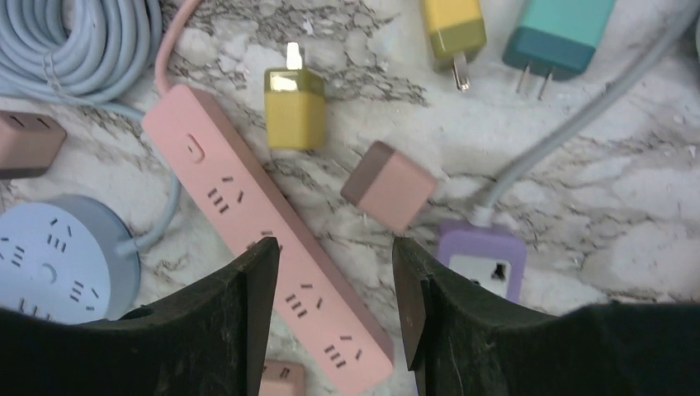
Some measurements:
Going to the yellow plug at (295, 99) after the purple power strip, would the gripper head left or right? Answer in JSON.

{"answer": "left"}

If you crop this photo from the bottom edge upward, is the purple power strip the last of the two to be cut away, compared with the yellow plug? Answer in JSON.

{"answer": "no"}

Moving from the purple power strip to the yellow plug, does the horizontal pixel coordinate increase? Answer in JSON.

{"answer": "no"}

Suppose you tipped the photo onto its side so its top edge faced right. Which of the yellow plug or the purple power strip would sit nearer the left edge? Answer in JSON.

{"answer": "the purple power strip"}

